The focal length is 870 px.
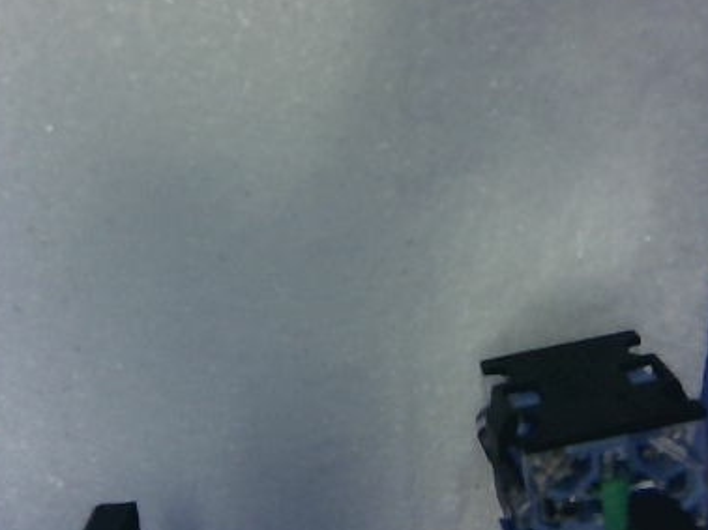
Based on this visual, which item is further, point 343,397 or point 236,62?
point 343,397

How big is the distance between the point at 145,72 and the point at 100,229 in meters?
0.035

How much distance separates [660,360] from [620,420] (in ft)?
0.067

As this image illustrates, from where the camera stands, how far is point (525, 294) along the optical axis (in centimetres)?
19.5

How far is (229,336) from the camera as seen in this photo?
0.626 feet

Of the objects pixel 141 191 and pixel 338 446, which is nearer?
pixel 141 191

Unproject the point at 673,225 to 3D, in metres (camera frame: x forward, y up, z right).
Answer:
(0.194, 0.009, 0.070)

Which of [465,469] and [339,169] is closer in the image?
[339,169]

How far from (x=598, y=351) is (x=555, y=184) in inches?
1.57

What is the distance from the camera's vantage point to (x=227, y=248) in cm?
18.3

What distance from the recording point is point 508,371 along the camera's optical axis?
7.71 inches

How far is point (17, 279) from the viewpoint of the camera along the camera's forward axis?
7.13 inches

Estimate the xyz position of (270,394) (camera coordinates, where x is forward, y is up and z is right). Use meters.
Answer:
(0.197, -0.029, -0.019)

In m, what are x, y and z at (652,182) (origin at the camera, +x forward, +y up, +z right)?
(0.189, 0.018, 0.064)

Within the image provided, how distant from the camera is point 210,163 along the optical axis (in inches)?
6.93

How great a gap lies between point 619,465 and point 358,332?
6.0 centimetres

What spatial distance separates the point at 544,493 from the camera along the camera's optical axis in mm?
181

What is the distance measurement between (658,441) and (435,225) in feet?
0.207

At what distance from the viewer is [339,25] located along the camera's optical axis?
0.168 metres

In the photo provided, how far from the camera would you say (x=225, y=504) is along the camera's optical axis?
0.207 meters

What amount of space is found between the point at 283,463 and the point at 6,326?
0.070 m
